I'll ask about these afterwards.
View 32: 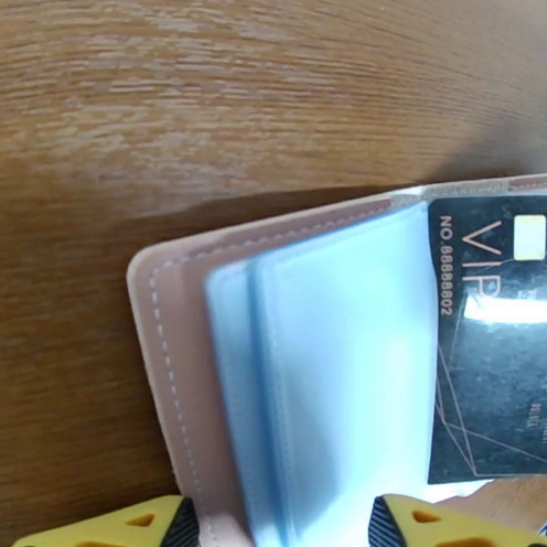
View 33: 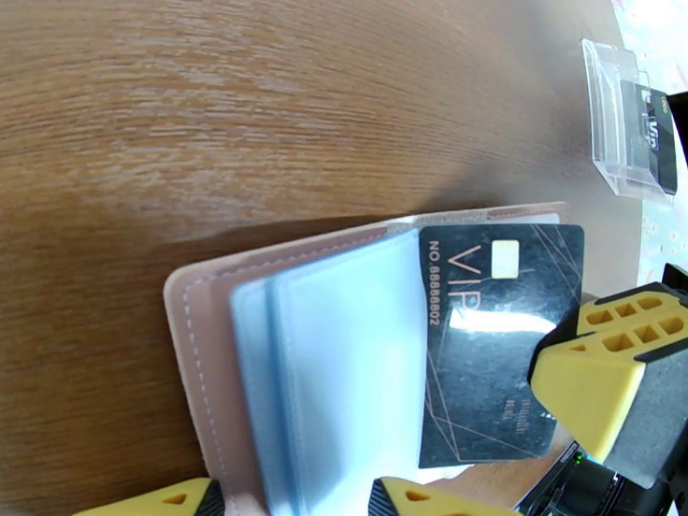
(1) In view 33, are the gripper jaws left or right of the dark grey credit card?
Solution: left
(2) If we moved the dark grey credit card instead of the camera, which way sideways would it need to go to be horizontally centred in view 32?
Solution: left
